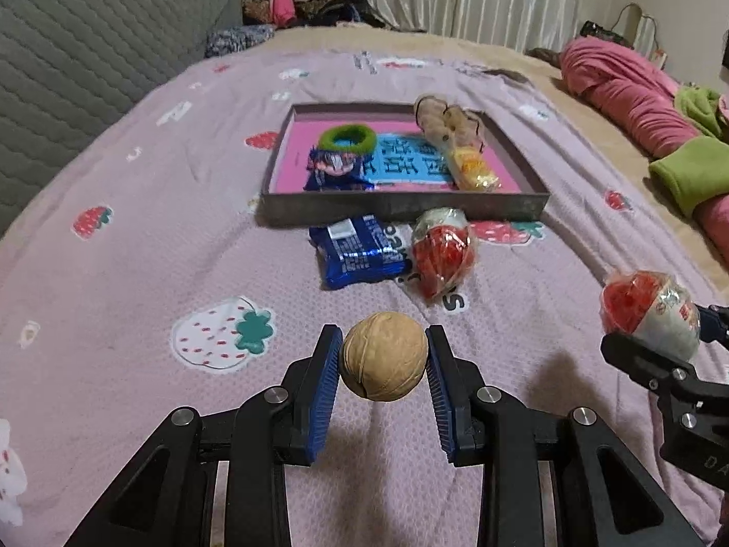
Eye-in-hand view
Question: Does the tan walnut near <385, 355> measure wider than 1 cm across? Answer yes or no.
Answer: Yes

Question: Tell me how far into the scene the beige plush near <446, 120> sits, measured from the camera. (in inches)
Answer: Approximately 16.1 in

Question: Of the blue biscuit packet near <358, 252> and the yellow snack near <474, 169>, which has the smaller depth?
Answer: The blue biscuit packet

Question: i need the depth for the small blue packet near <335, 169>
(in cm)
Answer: Approximately 31.6 cm

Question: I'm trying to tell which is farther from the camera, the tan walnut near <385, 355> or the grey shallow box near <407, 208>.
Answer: The grey shallow box

